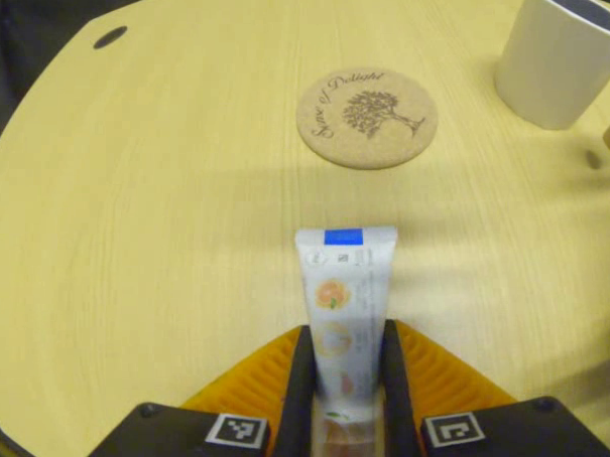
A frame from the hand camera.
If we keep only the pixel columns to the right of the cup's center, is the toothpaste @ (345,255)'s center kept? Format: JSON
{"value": "no"}

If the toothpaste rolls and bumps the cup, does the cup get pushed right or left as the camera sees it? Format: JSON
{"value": "right"}

